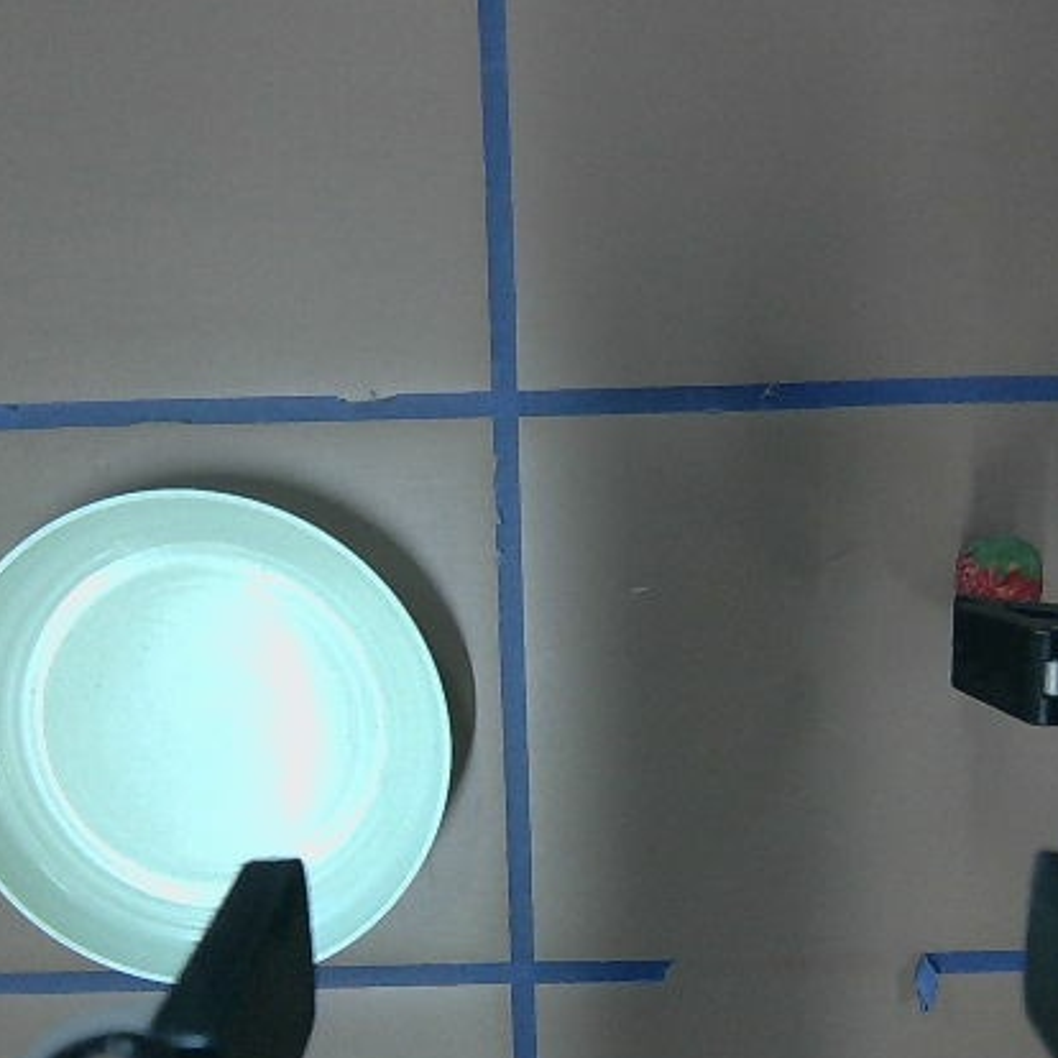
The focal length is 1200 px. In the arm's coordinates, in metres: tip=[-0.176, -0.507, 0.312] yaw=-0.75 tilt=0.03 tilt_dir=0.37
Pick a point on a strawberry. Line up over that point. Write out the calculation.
Strawberry: pixel (1000, 568)
Spot straight below the gripper: (617, 559)
Offset right in the picture ≈ 0.141 m
Offset up in the picture ≈ -0.002 m
Picture right, in the arm's axes = (cos(yaw), sin(yaw)) = (cos(-0.75), sin(-0.75)) = (0.732, -0.682)
Picture up, in the arm's axes = (-sin(yaw), cos(yaw)) = (0.682, 0.732)
Move = offset right × picture right + offset up × picture up = 0.141 × (0.732, -0.682) + (-0.002) × (0.682, 0.732) = (0.102, -0.098) m
New position = tip + move = (-0.176, -0.507) + (0.102, -0.098) = (-0.074, -0.605) m
Length of the move = √(0.102² + (-0.098)²) = 0.141 m
Lined up before moving (within 0.02 m)? 0.141 ≥ 0.02, so no
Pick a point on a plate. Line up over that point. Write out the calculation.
Plate: pixel (187, 688)
Spot straight below the gripper: (617, 559)
Offset right in the picture ≈ -0.170 m
Offset up in the picture ≈ -0.046 m
Picture right, in the arm's axes = (cos(yaw), sin(yaw)) = (cos(-0.75), sin(-0.75)) = (0.732, -0.682)
Picture up, in the arm's axes = (-sin(yaw), cos(yaw)) = (0.682, 0.732)
Move = offset right × picture right + offset up × picture up = -0.170 × (0.732, -0.682) + (-0.046) × (0.682, 0.732) = (-0.156, 0.082) m
New position = tip + move = (-0.176, -0.507) + (-0.156, 0.082) = (-0.332, -0.425) m
Length of the move = √((-0.156)² + 0.082²) = 0.176 m
Lined up before moving (within 0.02 m)? 0.176 ≥ 0.02, so no
